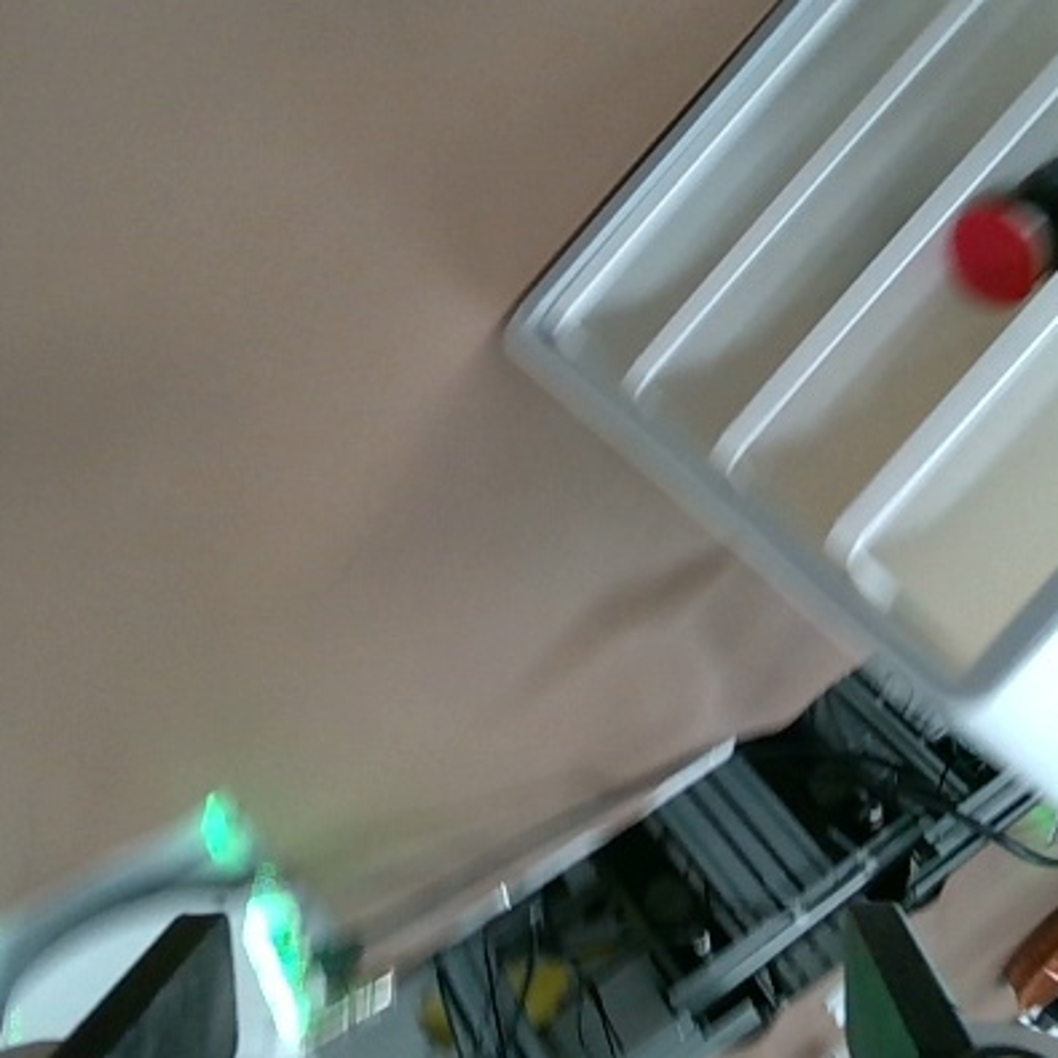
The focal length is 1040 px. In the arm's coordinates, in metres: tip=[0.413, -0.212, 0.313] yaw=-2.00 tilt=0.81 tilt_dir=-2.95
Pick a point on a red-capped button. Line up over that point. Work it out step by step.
Red-capped button: at (1005, 245)
Where the gripper would land: (106, 220)
Gap right in the image ≈ 0.275 m
Gap up in the image ≈ -0.015 m
Image right, in the arm's axes = (cos(yaw), sin(yaw)) = (cos(-2.00), sin(-2.00)) = (-0.416, -0.909)
Image up, in the arm's axes = (-sin(yaw), cos(yaw)) = (0.909, -0.416)
Move = gap right · image right + gap up · image up = 0.275 · (-0.416, -0.909) + (-0.015) · (0.909, -0.416) = (-0.128, -0.244) m
New position = tip + move = (0.413, -0.212) + (-0.128, -0.244) = (0.285, -0.456) m
Length of the move = √((-0.128)² + (-0.244)²) = 0.276 m
Already lined up (within 0.02 m)? 0.276 ≥ 0.02, so no
